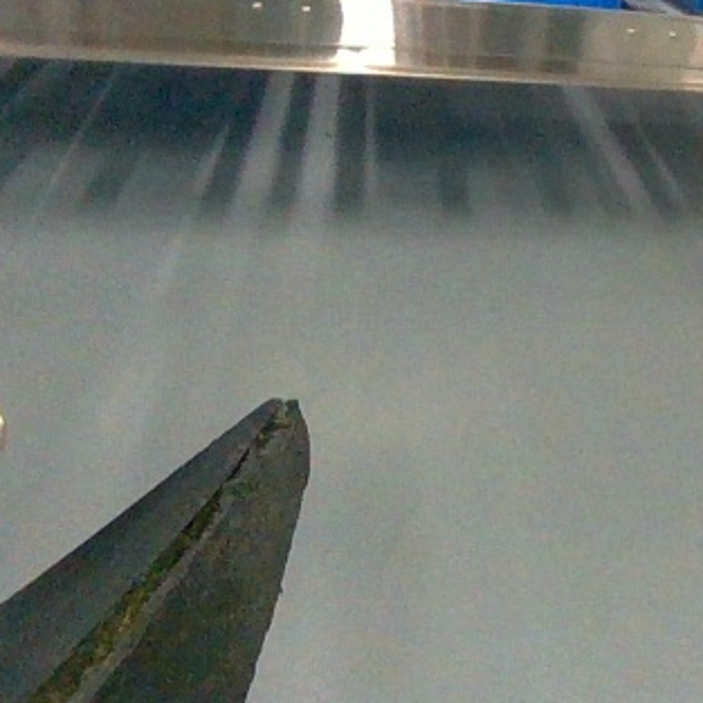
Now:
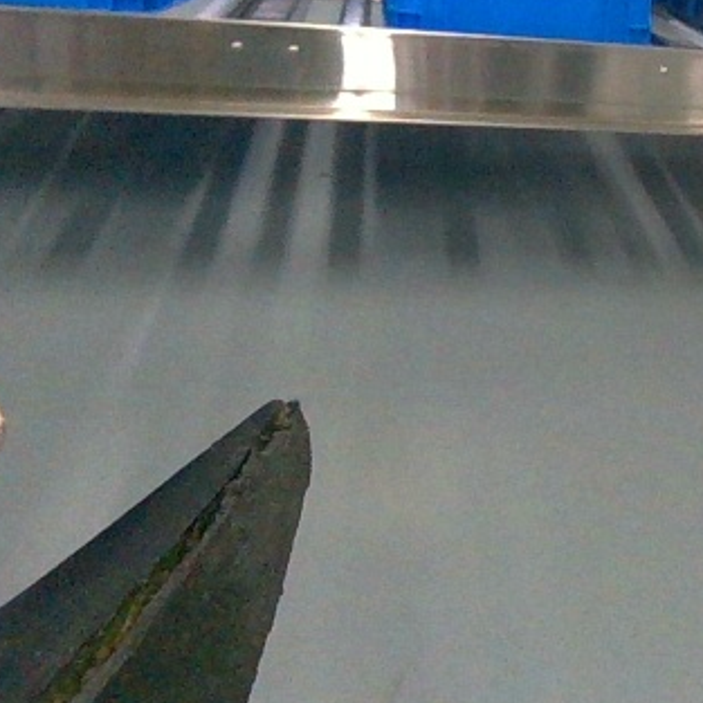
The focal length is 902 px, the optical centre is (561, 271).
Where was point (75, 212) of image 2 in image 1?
[105, 162]
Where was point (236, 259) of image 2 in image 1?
[251, 203]
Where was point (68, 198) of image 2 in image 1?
[99, 150]
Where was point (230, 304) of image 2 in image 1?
[246, 240]
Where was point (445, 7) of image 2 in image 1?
out of view
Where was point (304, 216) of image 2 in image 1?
[311, 169]
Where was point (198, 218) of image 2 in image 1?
[215, 170]
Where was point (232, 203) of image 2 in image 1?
[245, 157]
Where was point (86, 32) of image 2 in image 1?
out of view
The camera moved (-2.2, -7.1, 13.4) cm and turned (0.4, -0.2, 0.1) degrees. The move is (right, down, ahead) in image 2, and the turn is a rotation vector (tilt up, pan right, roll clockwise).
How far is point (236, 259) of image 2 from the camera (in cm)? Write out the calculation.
Same point in image 1: (251, 203)
Lens distortion: small
Without the rotation = (251, 203) rotated by (-0.4, 0.2, -0.1) degrees = (255, 210)
Parallax in y = 210 - 259 = -49 px
Pixels from centre = 210 - 271 = -61 px
Depth = (focal length × move down - pixels from centre × move ahead) / parallax = (902 × (-7.1) - (-61) × 13.4) / (-49) = (-6404.2 - (-817.4)) / (-49) = -5586.8 / (-49) = 114.0 cm
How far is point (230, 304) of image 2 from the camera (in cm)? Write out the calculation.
Same point in image 1: (246, 240)
Lens distortion: small
Without the rotation = (246, 240) rotated by (-0.4, 0.2, -0.1) degrees = (250, 247)
Parallax in y = 247 - 304 = -57 px
Pixels from centre = 247 - 271 = -24 px
Depth = (focal length × move down - pixels from centre × move ahead) / parallax = (902 × (-7.1) - (-24) × 13.4) / (-57) = (-6404.2 - (-321.6)) / (-57) = -6082.6 / (-57) = 106.7 cm
